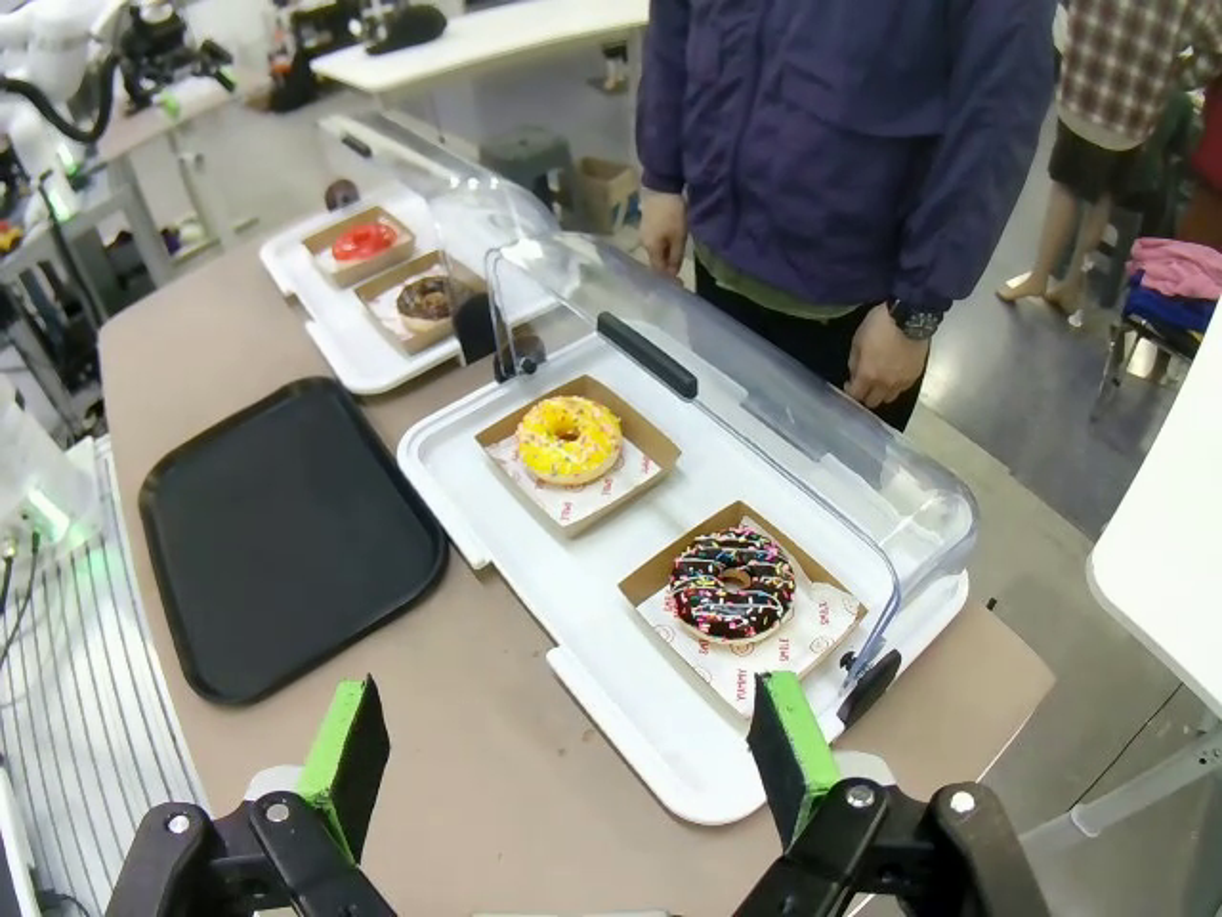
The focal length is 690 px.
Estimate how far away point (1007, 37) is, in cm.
45.0
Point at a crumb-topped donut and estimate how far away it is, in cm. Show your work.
Location: (569, 438)
Edges: (518, 441), (621, 441)
Apparent span = 621 - 518 = 103 px
Actual span ~ 9.0 cm
Depth = focal length * actual span / apparent span = 690 * 9.0 / 103 = 60.3 cm
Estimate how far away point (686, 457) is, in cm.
62.2
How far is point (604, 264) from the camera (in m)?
0.553
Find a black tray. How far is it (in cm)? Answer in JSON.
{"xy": [291, 533], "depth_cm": 59.7}
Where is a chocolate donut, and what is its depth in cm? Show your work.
Location: (732, 581)
Edges: (671, 584), (795, 584)
Apparent span = 795 - 671 = 124 px
Actual span ~ 9.1 cm
Depth = focal length * actual span / apparent span = 690 * 9.1 / 124 = 50.6 cm
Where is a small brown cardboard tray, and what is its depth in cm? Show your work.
Location: (652, 457)
Edges: (518, 492), (637, 412)
Apparent span = sqrt((637 - 518)**2 + (492 - 412)**2) = 143 px
Actual span ~ 13.1 cm
Depth = focal length * actual span / apparent span = 690 * 13.1 / 143 = 63.2 cm
